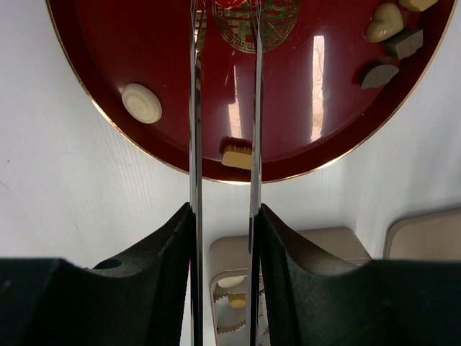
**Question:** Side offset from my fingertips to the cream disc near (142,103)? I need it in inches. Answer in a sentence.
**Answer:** Measured sideways from the fingers, the position of the cream disc near (142,103) is 2.8 in to the left.

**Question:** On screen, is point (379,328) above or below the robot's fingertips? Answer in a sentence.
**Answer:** Point (379,328) appears below the robot's fingertips in the 2D image.

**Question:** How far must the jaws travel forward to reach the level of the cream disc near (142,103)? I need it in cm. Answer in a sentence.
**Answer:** Counting only the direction the gripper points, the cream disc near (142,103) is ahead of the jaw tips by 12.0 cm.

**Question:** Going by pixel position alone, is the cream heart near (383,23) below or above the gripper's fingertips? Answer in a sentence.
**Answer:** The cream heart near (383,23) appears above the gripper's fingertips in the image.

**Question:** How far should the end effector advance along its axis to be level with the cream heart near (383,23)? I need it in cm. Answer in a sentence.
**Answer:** Depth-wise, along the approach, the cream heart near (383,23) lies in front of the fingers by 15.8 cm.

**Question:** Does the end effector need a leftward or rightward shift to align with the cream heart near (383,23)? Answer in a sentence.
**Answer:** With respect to the fingers, the cream heart near (383,23) is located on the right.

